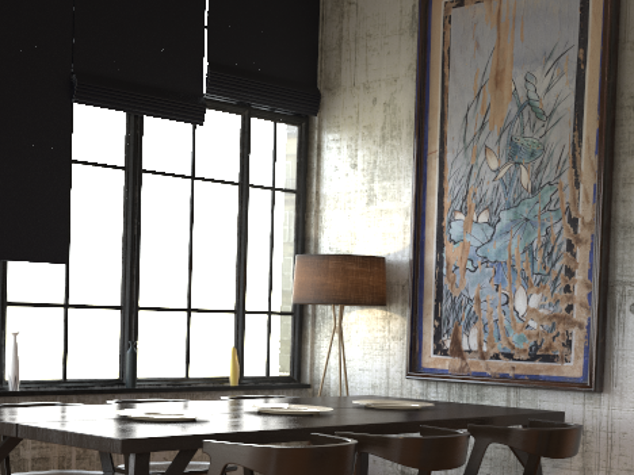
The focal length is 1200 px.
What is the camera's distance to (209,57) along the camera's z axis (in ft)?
31.2

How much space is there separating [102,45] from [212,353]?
8.38 feet

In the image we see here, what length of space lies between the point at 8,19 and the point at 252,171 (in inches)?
101

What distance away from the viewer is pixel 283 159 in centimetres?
1024

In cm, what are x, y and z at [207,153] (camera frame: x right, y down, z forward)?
(-87, -66, 959)

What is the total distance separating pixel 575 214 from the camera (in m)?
8.69

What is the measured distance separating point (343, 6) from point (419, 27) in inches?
38.0

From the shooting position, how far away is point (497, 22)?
926cm

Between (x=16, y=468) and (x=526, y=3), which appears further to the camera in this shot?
(x=526, y=3)

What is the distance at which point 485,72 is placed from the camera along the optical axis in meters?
9.29

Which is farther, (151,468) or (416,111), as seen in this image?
(416,111)

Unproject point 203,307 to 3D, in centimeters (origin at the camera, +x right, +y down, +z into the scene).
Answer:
(-90, 56, 950)

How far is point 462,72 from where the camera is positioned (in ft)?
30.9

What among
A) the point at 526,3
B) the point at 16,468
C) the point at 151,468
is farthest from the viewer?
the point at 526,3

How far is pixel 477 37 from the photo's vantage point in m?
9.36

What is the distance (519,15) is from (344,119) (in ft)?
5.85

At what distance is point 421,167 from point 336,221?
37.6 inches

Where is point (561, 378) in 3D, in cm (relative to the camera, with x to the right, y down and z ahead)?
(173, 101, 865)

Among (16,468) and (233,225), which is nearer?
(16,468)

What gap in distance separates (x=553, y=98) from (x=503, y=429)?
10.1 feet

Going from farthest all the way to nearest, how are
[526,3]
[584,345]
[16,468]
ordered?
1. [526,3]
2. [584,345]
3. [16,468]

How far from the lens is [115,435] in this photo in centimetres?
530

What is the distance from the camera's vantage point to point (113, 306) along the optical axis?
28.9 feet
